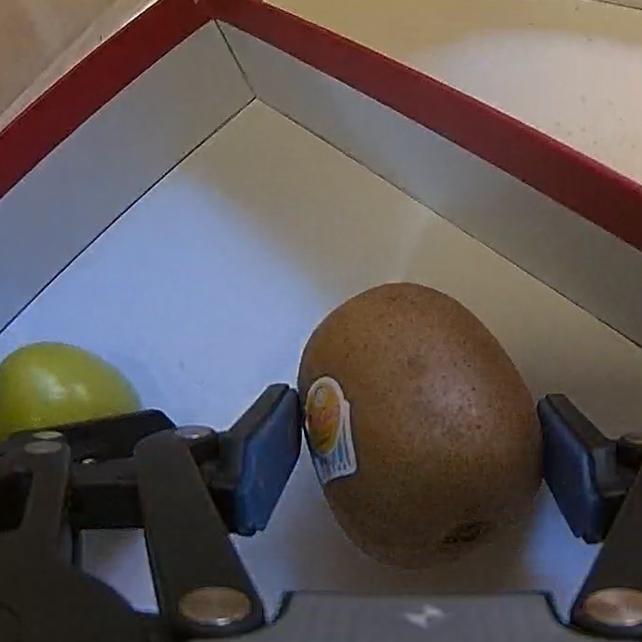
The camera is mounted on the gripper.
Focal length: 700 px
Prompt: How far away from the viewer does the green apple at pixel (x=44, y=385) sit? Tell me briefly.
Response: The camera is 16.8 centimetres from the green apple at pixel (x=44, y=385).

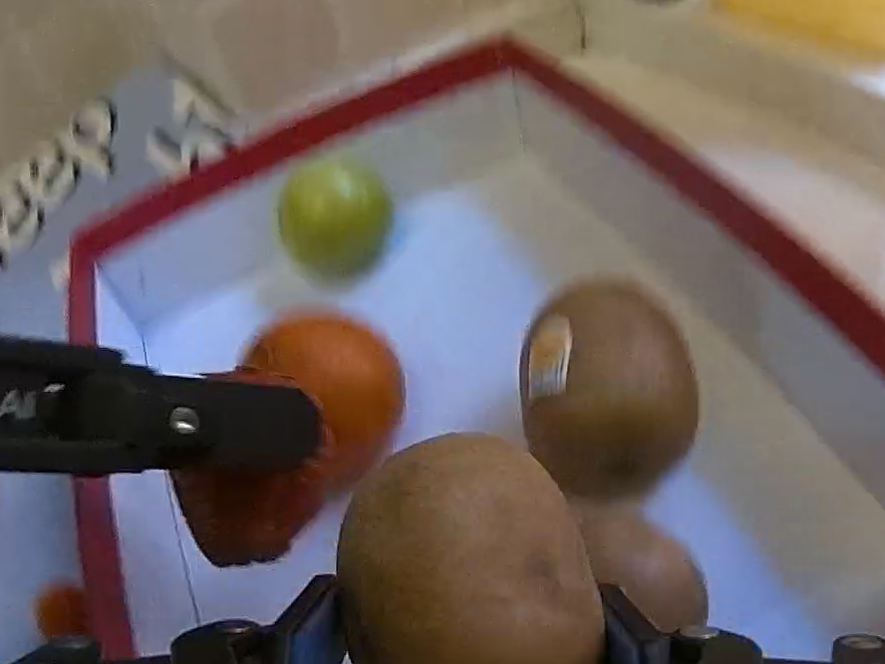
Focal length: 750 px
Prompt: How far away from the viewer does the brown fruit at pixel (x=468, y=598) sit? Tell me briefly.
Response: The camera is 10.4 centimetres from the brown fruit at pixel (x=468, y=598).

